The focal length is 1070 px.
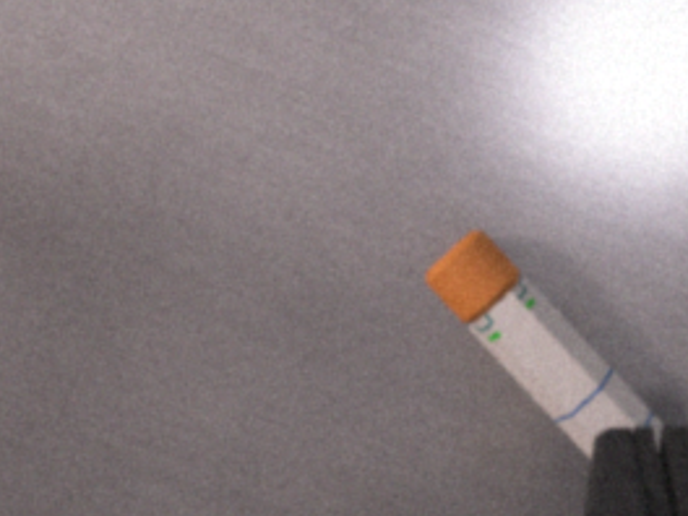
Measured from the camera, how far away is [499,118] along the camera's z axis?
0.139 meters

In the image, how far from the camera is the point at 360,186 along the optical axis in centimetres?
14.2

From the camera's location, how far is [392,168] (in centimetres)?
14.1

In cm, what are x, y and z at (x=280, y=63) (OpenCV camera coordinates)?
(-0.8, -2.5, 14.3)

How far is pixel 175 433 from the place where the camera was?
14.7cm

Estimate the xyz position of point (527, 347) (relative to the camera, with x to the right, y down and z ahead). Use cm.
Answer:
(2.3, 1.1, 13.1)

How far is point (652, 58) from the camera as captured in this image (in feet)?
0.445

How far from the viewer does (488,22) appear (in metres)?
0.138

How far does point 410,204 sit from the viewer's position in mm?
141

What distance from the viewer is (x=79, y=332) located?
0.149m

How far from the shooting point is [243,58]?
0.143 meters

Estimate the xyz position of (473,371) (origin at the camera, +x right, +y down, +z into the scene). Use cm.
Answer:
(1.7, 1.5, 14.1)
